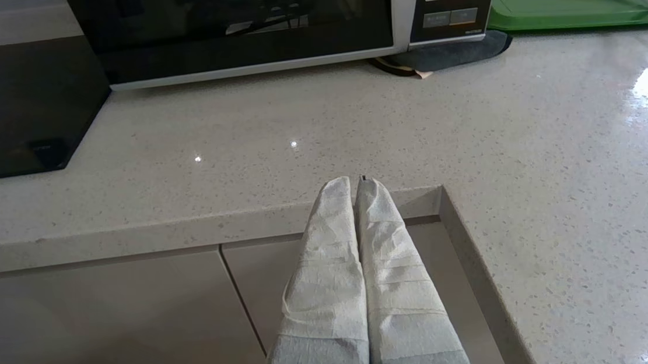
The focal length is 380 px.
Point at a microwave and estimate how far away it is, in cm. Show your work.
Pixel: (164, 41)
Edges: (90, 45), (430, 45)
Span in pixels = 430 - 90 = 340 px
Physical span ≈ 40.8 cm
Depth = focal length · physical span / span in pixels = 380 · 40.8 / 340 = 45.6 cm
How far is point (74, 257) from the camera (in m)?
0.340
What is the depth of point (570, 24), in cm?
51.3
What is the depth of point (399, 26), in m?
0.445
